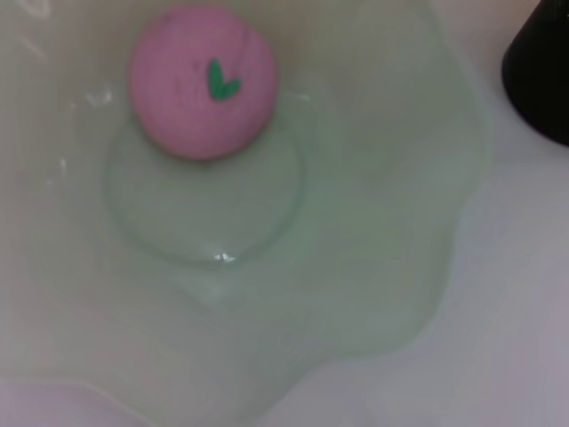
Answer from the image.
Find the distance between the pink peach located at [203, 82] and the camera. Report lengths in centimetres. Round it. 23
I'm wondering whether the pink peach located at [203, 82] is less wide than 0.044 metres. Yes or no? no
